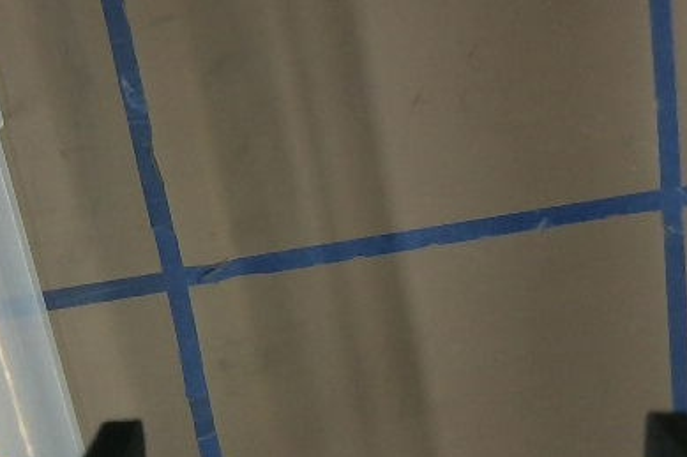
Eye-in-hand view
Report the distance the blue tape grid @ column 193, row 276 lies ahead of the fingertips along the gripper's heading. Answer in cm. around 22.5 centimetres
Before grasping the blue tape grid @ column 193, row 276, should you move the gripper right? no
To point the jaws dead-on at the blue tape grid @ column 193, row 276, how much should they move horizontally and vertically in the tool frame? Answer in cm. left 7.6 centimetres, down 3.2 centimetres
